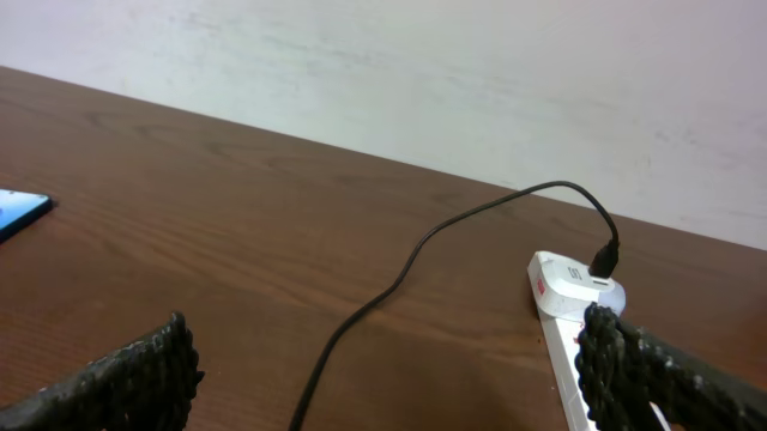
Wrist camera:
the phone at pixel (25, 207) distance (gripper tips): 428 mm
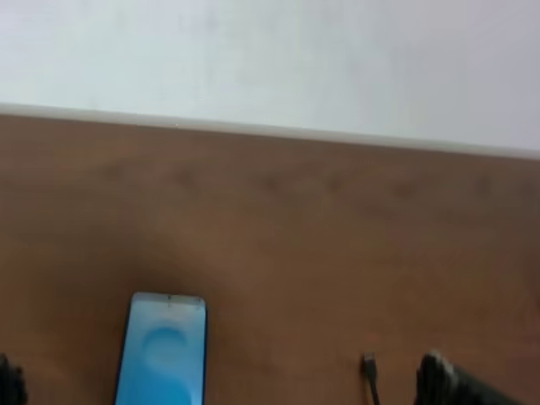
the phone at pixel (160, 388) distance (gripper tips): 285 mm
